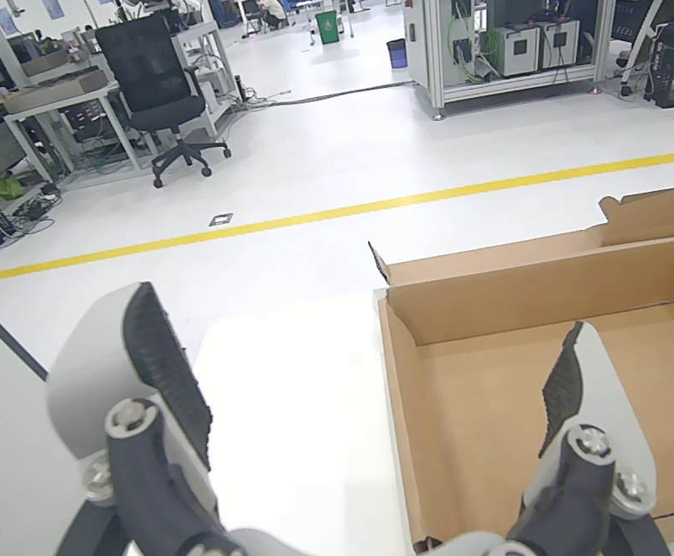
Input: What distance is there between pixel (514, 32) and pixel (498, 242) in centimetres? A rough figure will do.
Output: 174 cm.
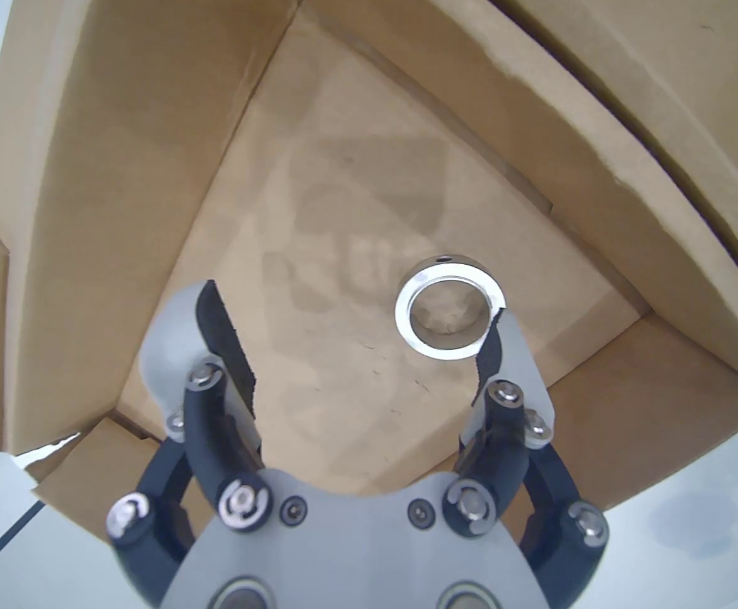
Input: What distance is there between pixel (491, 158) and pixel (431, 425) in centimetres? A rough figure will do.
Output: 15 cm.
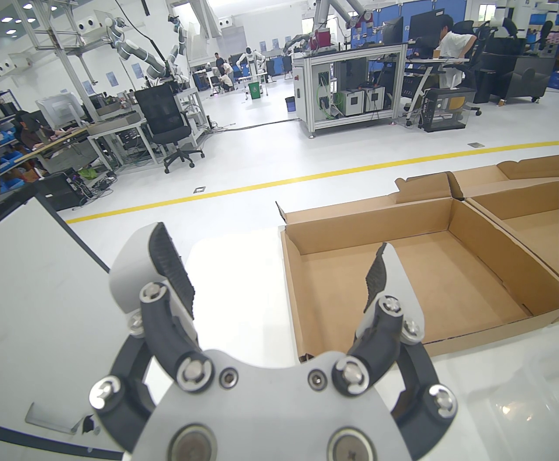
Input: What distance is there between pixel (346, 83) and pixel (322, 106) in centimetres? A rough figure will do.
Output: 51 cm.
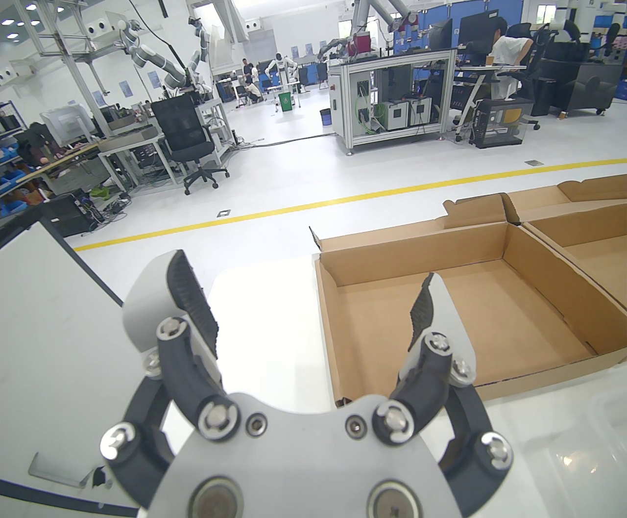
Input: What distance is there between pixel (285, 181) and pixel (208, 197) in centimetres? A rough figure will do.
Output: 91 cm.
